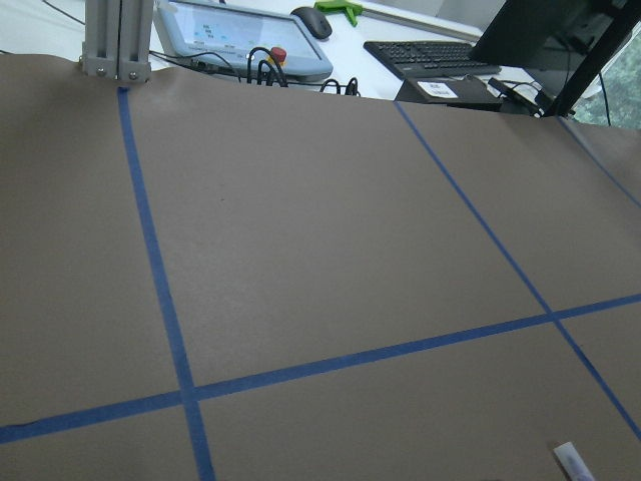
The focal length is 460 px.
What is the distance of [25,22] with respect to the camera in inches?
28.17

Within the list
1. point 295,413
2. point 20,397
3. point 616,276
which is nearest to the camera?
point 20,397

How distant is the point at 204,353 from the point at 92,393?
0.253ft

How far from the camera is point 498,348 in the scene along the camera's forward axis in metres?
0.45

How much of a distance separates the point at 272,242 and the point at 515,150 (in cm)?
50.0

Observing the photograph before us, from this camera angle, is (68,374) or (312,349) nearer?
(68,374)

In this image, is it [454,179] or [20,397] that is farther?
[454,179]

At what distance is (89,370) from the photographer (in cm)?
30.7

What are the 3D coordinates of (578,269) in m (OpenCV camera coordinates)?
(0.326, 0.034, 0.588)

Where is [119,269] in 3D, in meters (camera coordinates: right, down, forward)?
(-0.157, 0.021, 0.364)

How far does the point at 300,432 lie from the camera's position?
1.076 feet

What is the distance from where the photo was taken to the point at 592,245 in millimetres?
640

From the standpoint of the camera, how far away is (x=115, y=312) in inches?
13.37

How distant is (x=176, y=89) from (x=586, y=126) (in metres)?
0.82

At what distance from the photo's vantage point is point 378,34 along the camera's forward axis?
1.19 meters

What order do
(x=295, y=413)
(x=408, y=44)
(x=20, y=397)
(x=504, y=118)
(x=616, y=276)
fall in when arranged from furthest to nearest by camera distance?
(x=408, y=44), (x=504, y=118), (x=616, y=276), (x=295, y=413), (x=20, y=397)

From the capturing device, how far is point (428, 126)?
703 millimetres

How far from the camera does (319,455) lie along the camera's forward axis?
32.2 cm

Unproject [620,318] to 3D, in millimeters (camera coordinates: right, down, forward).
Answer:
(356, 90, 550)

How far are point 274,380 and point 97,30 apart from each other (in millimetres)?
390

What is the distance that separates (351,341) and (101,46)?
1.290ft

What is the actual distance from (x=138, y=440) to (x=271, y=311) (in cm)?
13.9

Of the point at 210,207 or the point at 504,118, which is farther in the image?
the point at 504,118
